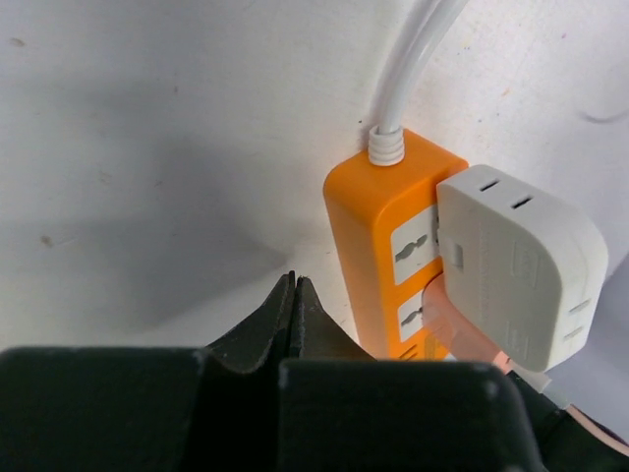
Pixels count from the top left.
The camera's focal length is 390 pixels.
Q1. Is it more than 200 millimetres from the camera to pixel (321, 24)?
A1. nope

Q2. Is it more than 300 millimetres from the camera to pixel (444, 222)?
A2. nope

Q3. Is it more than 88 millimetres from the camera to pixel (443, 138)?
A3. yep

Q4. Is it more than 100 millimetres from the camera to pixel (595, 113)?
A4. yep

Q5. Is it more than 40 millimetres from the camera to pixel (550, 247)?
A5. yep

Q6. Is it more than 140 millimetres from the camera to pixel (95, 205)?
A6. nope

